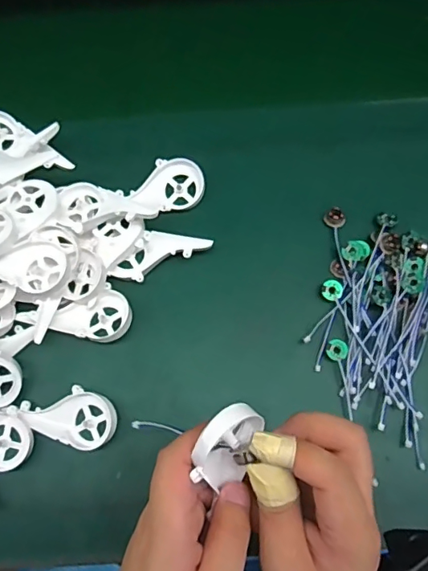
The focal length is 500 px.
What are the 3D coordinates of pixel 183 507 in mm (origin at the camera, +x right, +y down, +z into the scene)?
(-16, 117, 256)

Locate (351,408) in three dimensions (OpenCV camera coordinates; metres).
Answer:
(0.110, 0.099, 0.404)

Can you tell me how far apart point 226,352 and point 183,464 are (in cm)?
15.9

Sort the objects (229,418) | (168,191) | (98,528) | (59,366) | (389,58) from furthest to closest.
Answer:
(389,58)
(168,191)
(59,366)
(98,528)
(229,418)

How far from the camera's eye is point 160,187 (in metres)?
0.458

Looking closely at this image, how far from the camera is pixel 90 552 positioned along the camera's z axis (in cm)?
36.3

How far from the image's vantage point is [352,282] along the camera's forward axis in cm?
42.7

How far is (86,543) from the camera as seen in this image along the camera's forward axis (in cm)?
36.5

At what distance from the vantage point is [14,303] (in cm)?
41.7

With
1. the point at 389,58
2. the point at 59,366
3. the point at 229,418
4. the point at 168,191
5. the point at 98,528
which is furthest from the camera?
the point at 389,58

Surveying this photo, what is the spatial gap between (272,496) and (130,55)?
0.469m

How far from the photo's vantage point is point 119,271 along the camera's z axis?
1.407ft

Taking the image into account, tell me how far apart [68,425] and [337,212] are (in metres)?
0.292

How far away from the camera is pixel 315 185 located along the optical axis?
18.26 inches

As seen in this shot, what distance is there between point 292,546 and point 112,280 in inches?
9.88

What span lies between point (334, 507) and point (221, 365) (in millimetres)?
177

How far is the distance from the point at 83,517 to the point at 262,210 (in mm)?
297

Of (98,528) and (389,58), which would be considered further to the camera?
(389,58)

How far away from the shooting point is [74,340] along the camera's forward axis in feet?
1.341

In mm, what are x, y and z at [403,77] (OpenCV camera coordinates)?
(181, -199, 504)

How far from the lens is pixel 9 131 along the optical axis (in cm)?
46.9

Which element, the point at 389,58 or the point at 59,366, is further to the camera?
the point at 389,58

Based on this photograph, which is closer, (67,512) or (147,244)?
(67,512)
